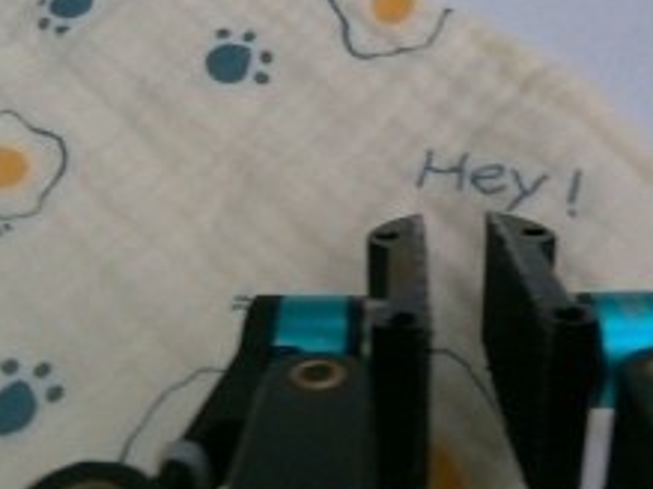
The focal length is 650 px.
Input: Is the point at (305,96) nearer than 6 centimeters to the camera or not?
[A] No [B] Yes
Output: A
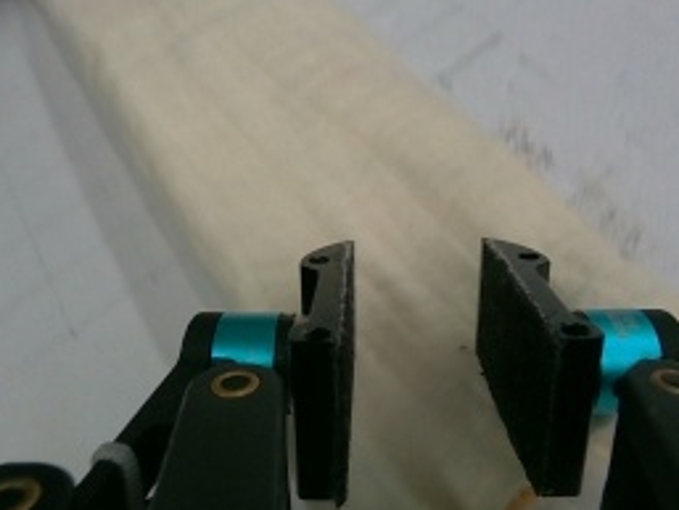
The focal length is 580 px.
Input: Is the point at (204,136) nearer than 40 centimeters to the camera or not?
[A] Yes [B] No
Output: A
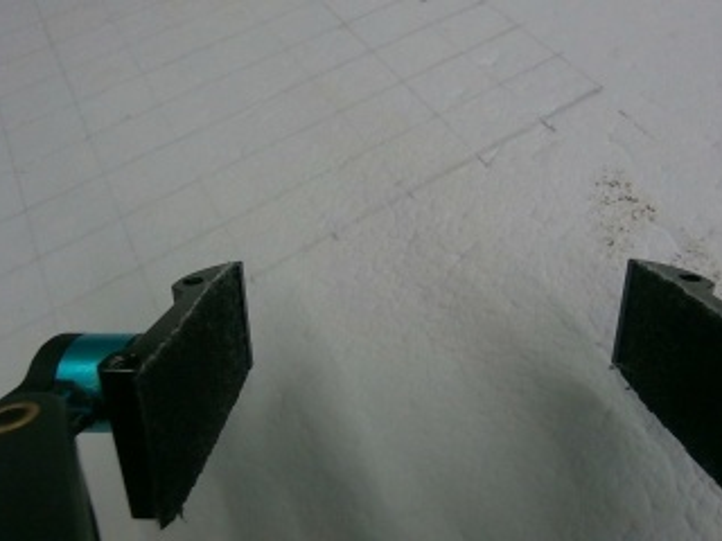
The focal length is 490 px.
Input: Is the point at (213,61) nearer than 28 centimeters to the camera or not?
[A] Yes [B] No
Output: A
